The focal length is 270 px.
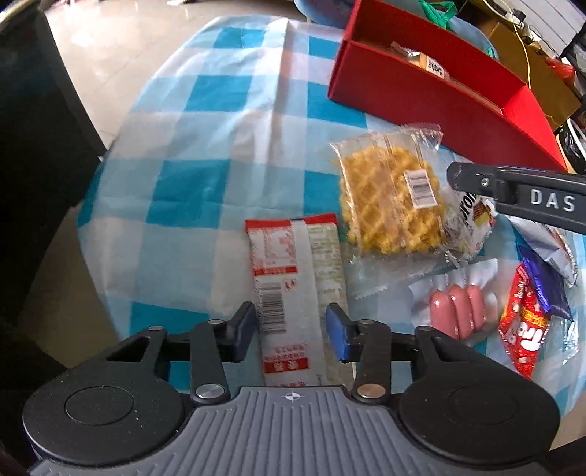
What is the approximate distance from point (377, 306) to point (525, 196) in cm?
11.6

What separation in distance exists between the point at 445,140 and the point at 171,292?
10.68 inches

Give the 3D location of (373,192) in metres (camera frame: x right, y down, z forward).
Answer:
(0.050, -0.034, 0.163)

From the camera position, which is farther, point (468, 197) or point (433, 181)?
point (468, 197)

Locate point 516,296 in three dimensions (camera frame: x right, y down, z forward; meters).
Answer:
(0.198, 0.043, 0.180)

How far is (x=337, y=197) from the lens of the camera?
0.19m

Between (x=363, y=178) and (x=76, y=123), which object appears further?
(x=76, y=123)

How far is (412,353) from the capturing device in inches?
3.47

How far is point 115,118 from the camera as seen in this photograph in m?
0.49

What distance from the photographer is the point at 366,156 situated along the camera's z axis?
16.9 centimetres

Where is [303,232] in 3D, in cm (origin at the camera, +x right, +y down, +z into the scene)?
(0.7, -0.9, 17.0)

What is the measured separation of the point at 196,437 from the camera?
43mm

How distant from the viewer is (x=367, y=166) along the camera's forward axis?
0.17 m

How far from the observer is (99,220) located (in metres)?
0.17

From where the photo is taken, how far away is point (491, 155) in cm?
21.4

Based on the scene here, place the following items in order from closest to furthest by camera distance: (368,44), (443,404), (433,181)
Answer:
(443,404) → (433,181) → (368,44)

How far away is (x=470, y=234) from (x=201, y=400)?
8.33 inches

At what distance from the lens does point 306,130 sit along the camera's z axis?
0.686 ft

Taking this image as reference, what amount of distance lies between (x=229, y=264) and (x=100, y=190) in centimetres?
12.4

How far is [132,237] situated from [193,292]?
5.9 cm

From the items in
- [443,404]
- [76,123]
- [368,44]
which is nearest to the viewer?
[443,404]

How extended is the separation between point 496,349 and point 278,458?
0.23 metres

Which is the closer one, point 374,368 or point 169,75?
point 374,368
